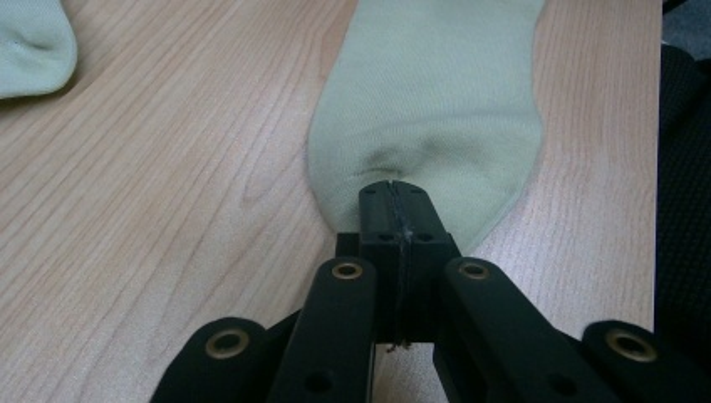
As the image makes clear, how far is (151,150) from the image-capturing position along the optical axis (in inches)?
4.92

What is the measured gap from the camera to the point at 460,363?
6.7 cm

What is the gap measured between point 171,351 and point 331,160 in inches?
2.68

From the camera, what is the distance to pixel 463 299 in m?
0.06

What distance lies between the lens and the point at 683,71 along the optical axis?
179 mm

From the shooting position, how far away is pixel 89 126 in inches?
5.05

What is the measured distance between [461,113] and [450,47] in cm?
4.2

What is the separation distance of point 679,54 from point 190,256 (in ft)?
0.81

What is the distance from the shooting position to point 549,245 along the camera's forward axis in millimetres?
116

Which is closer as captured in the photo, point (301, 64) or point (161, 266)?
point (161, 266)

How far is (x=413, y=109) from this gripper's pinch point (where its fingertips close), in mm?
41

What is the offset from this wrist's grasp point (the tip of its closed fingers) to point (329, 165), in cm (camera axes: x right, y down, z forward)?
(-1.7, -1.8, -0.5)

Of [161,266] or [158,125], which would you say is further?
[158,125]

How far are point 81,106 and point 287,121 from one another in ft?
0.25

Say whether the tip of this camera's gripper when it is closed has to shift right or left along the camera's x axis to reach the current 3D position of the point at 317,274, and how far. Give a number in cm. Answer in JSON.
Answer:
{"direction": "left", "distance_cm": 1.7}

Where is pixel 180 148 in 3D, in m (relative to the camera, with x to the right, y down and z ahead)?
(-0.061, -0.018, 0.126)

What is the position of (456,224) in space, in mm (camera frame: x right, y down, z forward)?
(28, 6, 99)

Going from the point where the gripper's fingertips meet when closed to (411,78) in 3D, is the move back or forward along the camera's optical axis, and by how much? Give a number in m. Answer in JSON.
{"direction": "forward", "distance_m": 0.020}

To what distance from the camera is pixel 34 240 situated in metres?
0.11

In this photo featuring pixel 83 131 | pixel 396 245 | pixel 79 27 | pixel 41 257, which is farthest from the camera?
pixel 79 27

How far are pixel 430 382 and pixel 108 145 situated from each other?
12.8cm

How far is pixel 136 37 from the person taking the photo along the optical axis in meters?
0.15

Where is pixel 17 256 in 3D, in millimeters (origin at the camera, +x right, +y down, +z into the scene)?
(-100, 16, 106)

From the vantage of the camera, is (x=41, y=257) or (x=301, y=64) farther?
(x=301, y=64)

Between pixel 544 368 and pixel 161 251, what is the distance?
4.08 inches

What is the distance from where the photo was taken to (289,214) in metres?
0.12

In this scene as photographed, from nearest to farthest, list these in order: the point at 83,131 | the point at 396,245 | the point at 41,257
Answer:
the point at 396,245 → the point at 41,257 → the point at 83,131
